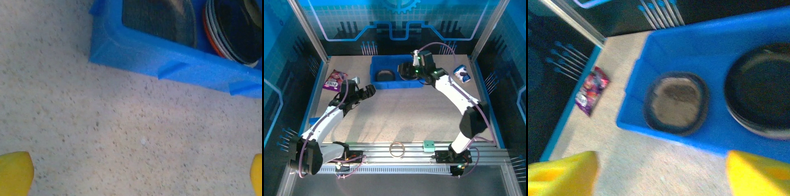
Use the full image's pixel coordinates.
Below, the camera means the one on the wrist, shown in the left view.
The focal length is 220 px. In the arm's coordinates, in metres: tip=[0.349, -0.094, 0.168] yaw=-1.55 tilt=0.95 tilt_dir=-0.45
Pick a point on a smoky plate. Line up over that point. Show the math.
Smoky plate: pixel (154, 1)
Where the gripper would land: (58, 162)
Gap right in the image ≈ 0.103 m
Gap up in the image ≈ 0.223 m
Image right, in the arm's axes = (cos(yaw), sin(yaw)) = (cos(-1.55), sin(-1.55)) = (0.021, -1.000)
Image up, in the arm's axes = (-sin(yaw), cos(yaw)) = (1.000, 0.021)
Move = gap right · image right + gap up · image up = 0.103 · (0.021, -1.000) + 0.223 · (1.000, 0.021) = (0.225, -0.098) m
Goal = tip + move = (0.349, -0.094) + (0.225, -0.098) = (0.574, -0.192) m
Length of the move = √(0.225² + (-0.098)²) = 0.245 m
Lined up already (within 0.02 m)? 0.245 ≥ 0.02, so no
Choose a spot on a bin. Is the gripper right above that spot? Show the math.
Bin: pixel (182, 69)
Where the gripper would land: (58, 162)
Gap right in the image ≈ 0.108 m
Gap up in the image ≈ 0.101 m
Image right, in the arm's axes = (cos(yaw), sin(yaw)) = (cos(-1.55), sin(-1.55)) = (0.021, -1.000)
Image up, in the arm's axes = (-sin(yaw), cos(yaw)) = (1.000, 0.021)
Move = gap right · image right + gap up · image up = 0.108 · (0.021, -1.000) + 0.101 · (1.000, 0.021) = (0.103, -0.106) m
Goal = tip + move = (0.349, -0.094) + (0.103, -0.106) = (0.452, -0.200) m
Length of the move = √(0.103² + (-0.106)²) = 0.148 m
Lined up (within 0.02 m)? 0.148 ≥ 0.02, so no
